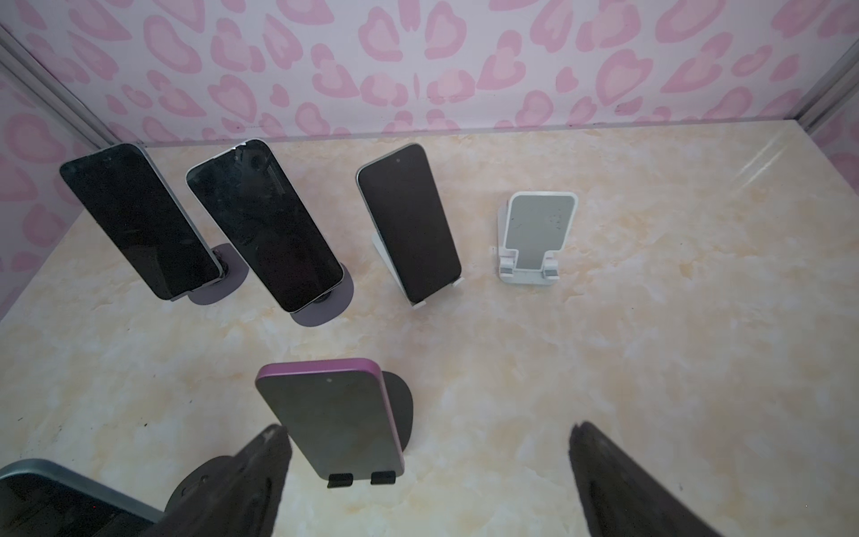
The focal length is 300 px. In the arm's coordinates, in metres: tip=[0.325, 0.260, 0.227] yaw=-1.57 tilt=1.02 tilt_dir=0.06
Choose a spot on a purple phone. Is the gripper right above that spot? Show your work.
Purple phone: at (326, 398)
Spot straight below the gripper: (449, 459)
Gap right in the picture ≈ -0.068 m
Gap up in the picture ≈ 0.026 m
Picture right, in the arm's axes = (cos(yaw), sin(yaw)) = (cos(-1.57), sin(-1.57)) = (0.001, -1.000)
Picture up, in the arm's axes = (-sin(yaw), cos(yaw)) = (1.000, 0.001)
Move = gap right × picture right + gap up × picture up = -0.068 × (0.001, -1.000) + 0.026 × (1.000, 0.001) = (0.026, 0.068) m
Goal = tip + move = (0.325, 0.260) + (0.026, 0.068) = (0.351, 0.328) m
Length of the move = √(0.026² + 0.068²) = 0.073 m
Lined up (within 0.02 m)? 0.073 ≥ 0.02, so no
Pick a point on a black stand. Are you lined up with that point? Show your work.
Black stand: at (216, 293)
Spot straight below the gripper: (449, 459)
Gap right in the picture ≈ -0.294 m
Gap up in the picture ≈ 0.169 m
Picture right, in the arm's axes = (cos(yaw), sin(yaw)) = (cos(-1.57), sin(-1.57)) = (0.001, -1.000)
Picture up, in the arm's axes = (-sin(yaw), cos(yaw)) = (1.000, 0.001)
Move = gap right × picture right + gap up × picture up = -0.294 × (0.001, -1.000) + 0.169 × (1.000, 0.001) = (0.169, 0.294) m
Goal = tip + move = (0.325, 0.260) + (0.169, 0.294) = (0.494, 0.554) m
Length of the move = √(0.169² + 0.294²) = 0.339 m
Lined up (within 0.02 m)? 0.339 ≥ 0.02, so no
